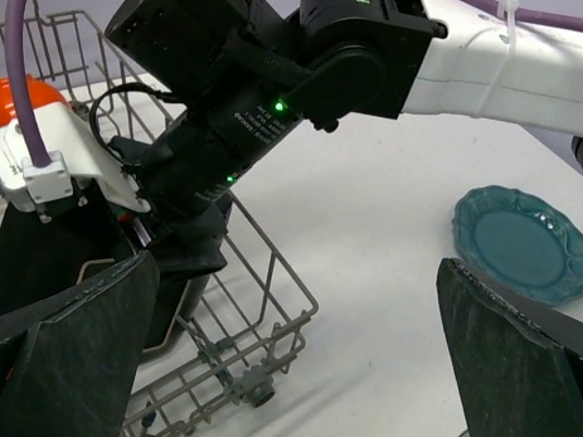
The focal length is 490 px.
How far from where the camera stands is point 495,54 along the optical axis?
0.876 feet

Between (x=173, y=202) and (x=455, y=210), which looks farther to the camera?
(x=455, y=210)

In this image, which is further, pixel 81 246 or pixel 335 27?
pixel 81 246

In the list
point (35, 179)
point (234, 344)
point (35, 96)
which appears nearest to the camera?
point (35, 179)

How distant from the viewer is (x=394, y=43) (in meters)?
0.252

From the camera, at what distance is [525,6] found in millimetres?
846

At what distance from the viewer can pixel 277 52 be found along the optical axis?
265 mm

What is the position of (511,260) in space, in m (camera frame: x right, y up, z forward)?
(0.302, -0.057, 0.660)

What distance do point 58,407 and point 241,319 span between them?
1.534 feet

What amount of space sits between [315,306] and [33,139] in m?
0.252

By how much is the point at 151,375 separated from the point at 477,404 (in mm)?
445

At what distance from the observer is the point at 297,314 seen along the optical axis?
571 mm

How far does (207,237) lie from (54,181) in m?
0.131

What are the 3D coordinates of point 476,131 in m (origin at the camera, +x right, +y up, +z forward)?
(0.328, 0.154, 0.852)

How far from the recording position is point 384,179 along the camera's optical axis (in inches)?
29.11

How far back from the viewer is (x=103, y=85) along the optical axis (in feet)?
2.557

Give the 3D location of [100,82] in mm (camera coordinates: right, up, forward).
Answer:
(-300, 214, 781)

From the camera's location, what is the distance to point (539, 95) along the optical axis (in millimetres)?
291

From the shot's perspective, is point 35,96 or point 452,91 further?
point 35,96

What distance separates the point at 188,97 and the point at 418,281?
43.3 cm

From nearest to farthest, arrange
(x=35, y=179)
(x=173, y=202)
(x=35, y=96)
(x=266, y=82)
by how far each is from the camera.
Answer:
(x=35, y=179) → (x=266, y=82) → (x=173, y=202) → (x=35, y=96)

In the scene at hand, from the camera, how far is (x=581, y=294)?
24.37 inches

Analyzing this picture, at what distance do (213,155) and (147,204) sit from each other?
0.186ft
